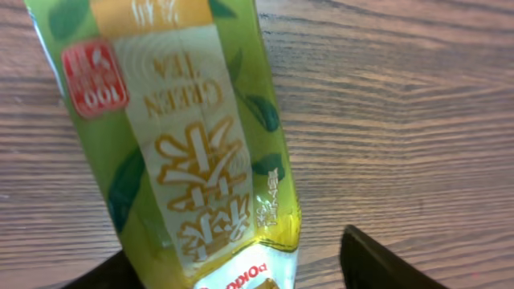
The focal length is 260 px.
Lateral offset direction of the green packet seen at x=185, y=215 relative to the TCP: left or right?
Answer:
Left.
